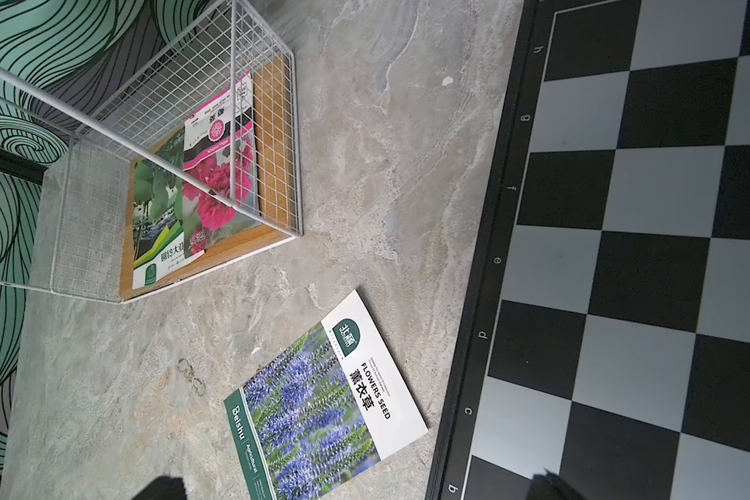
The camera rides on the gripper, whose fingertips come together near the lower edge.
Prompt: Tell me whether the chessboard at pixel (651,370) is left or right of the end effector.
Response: right

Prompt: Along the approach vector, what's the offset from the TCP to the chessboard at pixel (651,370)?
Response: ~6.8 centimeters

